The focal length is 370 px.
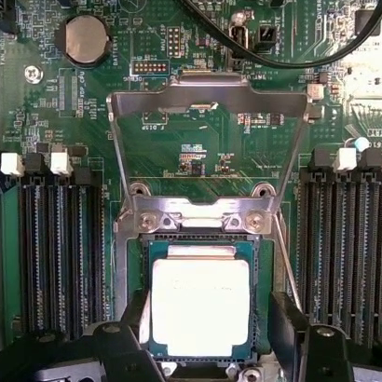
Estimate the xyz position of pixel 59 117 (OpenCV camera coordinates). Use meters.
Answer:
(-0.059, -0.033, 0.165)

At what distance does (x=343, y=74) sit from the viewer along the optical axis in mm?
165

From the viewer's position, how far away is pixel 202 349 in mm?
160

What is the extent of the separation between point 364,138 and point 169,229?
3.60 inches

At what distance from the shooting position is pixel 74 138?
165mm

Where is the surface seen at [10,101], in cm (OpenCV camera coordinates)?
(-8.2, -4.1, 16.4)

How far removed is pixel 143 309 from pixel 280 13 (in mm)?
137

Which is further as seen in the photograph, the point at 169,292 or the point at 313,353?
the point at 169,292

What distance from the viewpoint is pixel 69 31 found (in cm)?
15.8

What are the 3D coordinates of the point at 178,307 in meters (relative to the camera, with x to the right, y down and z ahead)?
(-0.006, 0.051, 0.159)

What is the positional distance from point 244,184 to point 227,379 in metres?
0.089

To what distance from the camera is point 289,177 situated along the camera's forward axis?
16.6 centimetres

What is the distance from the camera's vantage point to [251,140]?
0.542 feet

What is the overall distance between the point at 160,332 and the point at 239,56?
0.123 meters

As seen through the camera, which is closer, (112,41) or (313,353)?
(313,353)

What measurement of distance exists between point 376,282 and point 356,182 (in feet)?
0.151

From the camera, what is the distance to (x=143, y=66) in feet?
0.539

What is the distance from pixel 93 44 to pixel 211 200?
0.085m

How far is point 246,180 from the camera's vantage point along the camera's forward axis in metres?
0.166

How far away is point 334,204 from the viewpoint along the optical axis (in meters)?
0.163
